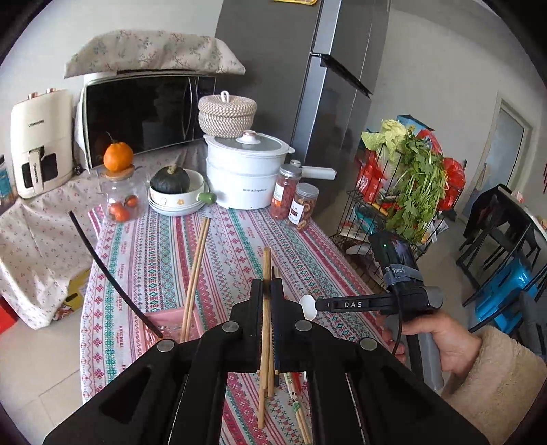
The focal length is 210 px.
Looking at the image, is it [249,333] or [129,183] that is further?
[129,183]

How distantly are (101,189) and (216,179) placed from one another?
394 millimetres

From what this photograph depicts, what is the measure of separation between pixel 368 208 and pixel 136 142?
2.413ft

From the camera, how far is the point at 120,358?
223mm

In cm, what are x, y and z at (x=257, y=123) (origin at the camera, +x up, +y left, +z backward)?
(44.7, 3.9, -78.8)

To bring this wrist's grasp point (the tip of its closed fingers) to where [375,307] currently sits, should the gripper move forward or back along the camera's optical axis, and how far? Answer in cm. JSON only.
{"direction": "forward", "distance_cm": 8.3}

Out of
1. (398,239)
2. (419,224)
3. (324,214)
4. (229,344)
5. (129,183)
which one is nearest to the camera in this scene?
(229,344)

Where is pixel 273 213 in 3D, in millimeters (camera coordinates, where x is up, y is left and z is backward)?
(50, -18, -594)

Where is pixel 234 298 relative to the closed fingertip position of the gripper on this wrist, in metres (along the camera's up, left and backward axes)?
(-0.089, 0.061, -0.242)

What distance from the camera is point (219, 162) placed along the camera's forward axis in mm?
508

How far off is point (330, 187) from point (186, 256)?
1.019 m

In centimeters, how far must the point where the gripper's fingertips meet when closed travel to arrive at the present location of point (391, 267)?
18.0

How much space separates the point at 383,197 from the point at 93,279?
745 millimetres

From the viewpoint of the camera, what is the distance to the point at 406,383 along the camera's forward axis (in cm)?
4.1

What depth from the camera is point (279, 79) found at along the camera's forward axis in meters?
0.645

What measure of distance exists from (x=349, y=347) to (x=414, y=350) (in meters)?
0.224

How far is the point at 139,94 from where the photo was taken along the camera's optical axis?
0.424 m

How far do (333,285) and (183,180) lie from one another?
446mm

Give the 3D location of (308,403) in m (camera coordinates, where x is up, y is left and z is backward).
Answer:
(-0.254, -0.060, -0.229)

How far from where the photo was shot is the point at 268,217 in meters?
0.599

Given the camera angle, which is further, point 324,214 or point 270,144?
point 324,214

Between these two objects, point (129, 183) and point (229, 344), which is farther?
point (129, 183)

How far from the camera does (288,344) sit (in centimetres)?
7.0

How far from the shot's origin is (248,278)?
41.9 cm

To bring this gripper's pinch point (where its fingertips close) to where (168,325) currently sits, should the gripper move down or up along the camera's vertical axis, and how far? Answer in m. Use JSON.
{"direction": "down", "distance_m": 0.087}

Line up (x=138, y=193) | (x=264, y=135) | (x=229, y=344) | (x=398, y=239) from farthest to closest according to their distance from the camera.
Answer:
(x=264, y=135), (x=138, y=193), (x=398, y=239), (x=229, y=344)

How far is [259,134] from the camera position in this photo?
64.3 centimetres
